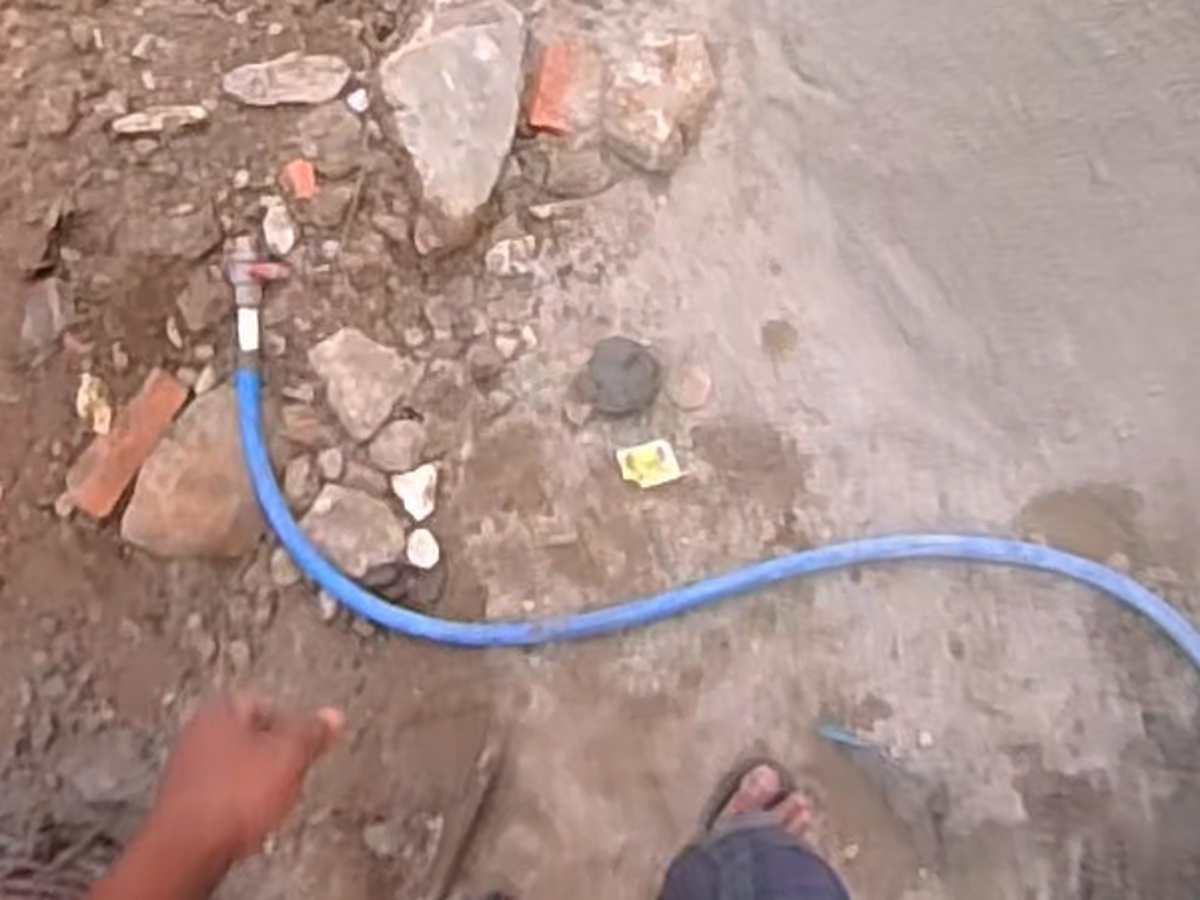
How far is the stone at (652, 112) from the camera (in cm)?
164.8
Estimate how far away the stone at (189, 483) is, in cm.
154.1
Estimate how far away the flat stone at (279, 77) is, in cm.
154.7
